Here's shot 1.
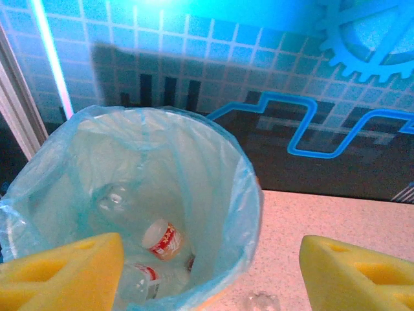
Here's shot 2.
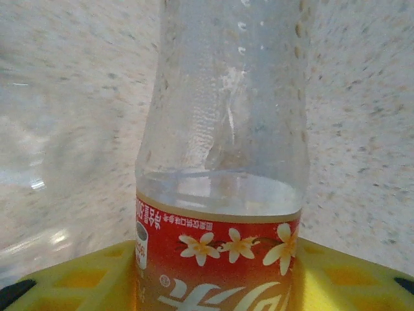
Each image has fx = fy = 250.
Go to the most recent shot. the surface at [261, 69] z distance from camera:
15 cm
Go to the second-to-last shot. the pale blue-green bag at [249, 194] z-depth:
29 cm
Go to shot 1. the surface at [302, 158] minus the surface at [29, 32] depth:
22 cm
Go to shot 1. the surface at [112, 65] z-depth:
42 cm
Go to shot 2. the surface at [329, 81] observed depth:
15 cm
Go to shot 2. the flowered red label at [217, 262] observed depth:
6 cm
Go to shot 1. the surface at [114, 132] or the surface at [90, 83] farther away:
the surface at [90, 83]
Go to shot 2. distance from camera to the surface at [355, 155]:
15 cm
